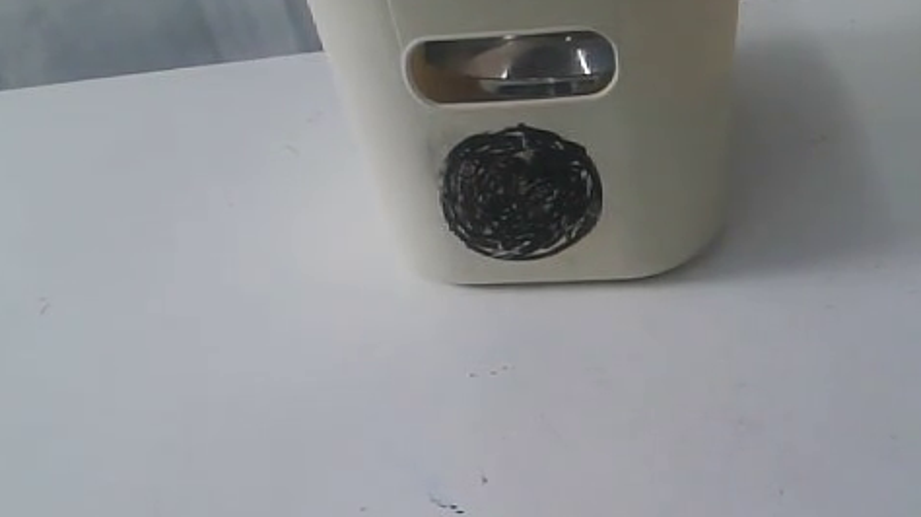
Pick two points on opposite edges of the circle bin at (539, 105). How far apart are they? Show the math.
Actual size ≈ 15.3 cm
Edges: (350, 112), (729, 112)
Size in the image = 729 - 350 = 379 px
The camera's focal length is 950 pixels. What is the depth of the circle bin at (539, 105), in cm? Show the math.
Distance = focal length * actual size / size in the image = 950 * 15.3 / 379 = 38.4 cm
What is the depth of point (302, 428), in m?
0.374
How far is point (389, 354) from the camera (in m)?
0.405
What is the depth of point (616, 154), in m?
0.375
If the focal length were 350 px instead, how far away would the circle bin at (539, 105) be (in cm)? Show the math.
Distance = focal length * actual size / size in the image = 350 * 15.3 / 379 = 14.1 cm
